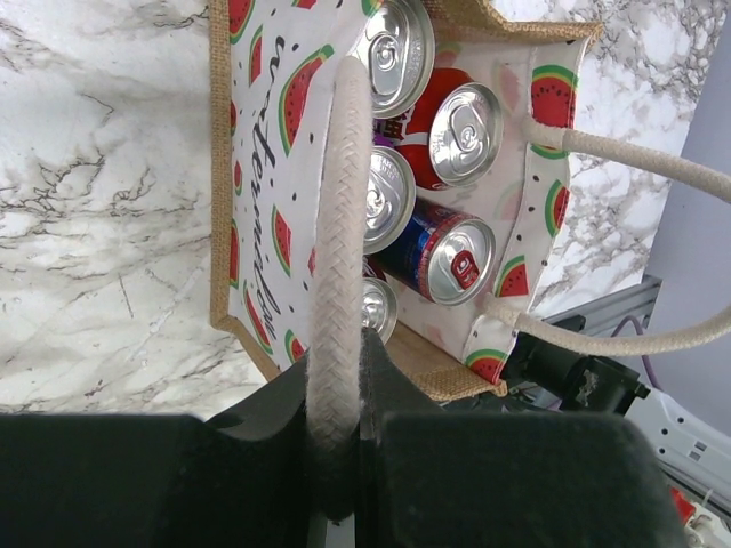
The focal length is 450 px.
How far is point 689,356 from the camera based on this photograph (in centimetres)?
70.8

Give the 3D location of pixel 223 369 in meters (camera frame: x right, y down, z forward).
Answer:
(-0.112, 0.068, 0.340)

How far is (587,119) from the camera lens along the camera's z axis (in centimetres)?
47.6

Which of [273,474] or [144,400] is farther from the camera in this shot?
[144,400]

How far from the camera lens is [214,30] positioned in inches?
9.79

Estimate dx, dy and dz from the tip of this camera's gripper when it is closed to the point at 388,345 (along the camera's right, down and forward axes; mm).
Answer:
(20, 25, 151)

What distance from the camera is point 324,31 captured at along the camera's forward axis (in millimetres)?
161

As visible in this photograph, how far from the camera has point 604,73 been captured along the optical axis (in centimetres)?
46.5

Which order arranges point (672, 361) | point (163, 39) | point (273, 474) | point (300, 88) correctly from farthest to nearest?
point (672, 361), point (163, 39), point (300, 88), point (273, 474)

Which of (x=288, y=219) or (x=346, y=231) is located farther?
(x=288, y=219)

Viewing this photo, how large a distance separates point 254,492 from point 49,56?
0.871 feet

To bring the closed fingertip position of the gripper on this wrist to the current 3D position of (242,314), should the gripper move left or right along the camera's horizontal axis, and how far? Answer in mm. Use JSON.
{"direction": "left", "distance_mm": 76}

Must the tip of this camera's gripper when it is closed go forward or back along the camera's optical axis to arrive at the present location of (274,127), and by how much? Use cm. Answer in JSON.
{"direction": "forward", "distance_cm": 3.8}

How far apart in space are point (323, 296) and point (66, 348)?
0.865 ft

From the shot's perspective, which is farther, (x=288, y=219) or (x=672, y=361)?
(x=672, y=361)

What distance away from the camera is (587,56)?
0.440 meters

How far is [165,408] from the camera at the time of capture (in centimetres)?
32.5

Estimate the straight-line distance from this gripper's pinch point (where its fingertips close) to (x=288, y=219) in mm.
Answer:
61

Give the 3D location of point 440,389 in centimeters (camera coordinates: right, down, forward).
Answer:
(4.0, 6.2, 25.3)

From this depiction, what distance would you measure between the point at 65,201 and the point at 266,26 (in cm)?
14.6

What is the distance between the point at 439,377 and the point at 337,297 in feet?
0.656

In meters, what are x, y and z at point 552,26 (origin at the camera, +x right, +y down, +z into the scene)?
(0.082, -0.113, 0.198)

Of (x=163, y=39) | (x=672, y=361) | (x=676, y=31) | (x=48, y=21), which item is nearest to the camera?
(x=48, y=21)

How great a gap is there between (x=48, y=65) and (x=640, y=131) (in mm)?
592

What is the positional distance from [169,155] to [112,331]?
0.118m

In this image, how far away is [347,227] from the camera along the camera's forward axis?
86 mm

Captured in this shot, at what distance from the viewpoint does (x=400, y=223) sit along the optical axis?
0.761 feet
